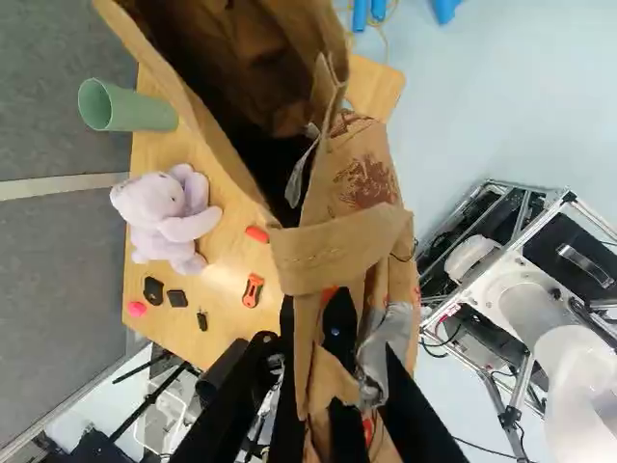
Give the depth of the point at (160, 136) relative to the camera.
23.4 inches
What's the z-distance of the point at (68, 33) from the camera?
16.9 inches
Find the depth of the point at (558, 275).
24.5 inches
Could you estimate how far the point at (443, 166) is from the camera?
43.0 inches
Say the depth of the point at (533, 41).
34.6 inches
How far is the point at (493, 436) from where the picture was taken?
57.5 inches
Estimate how far from the lens the point at (555, 140) is.
37.8 inches
